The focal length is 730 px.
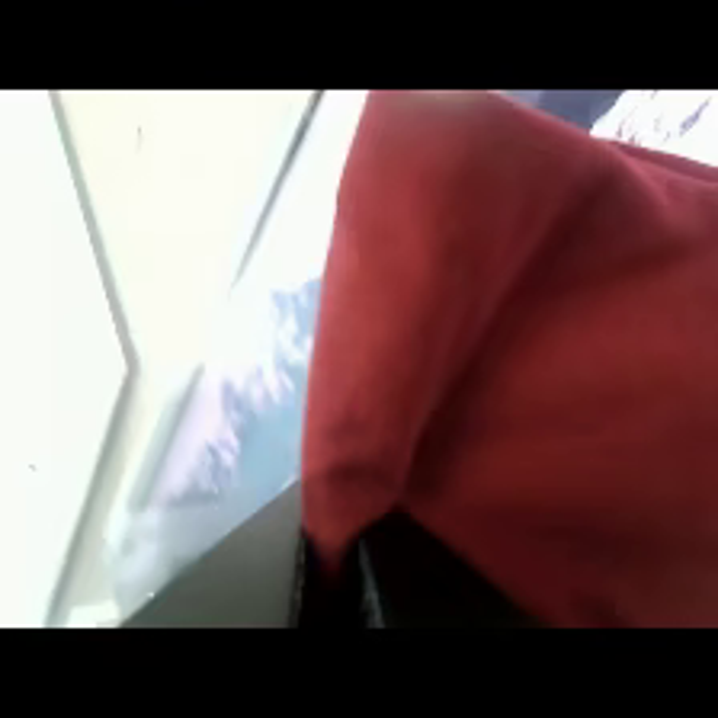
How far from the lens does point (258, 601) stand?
104mm

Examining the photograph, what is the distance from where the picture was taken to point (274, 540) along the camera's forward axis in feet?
0.418

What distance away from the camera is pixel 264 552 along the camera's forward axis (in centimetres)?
12.1

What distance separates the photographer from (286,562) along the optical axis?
12.0cm

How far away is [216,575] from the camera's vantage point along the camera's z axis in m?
0.114

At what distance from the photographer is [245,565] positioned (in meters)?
0.115
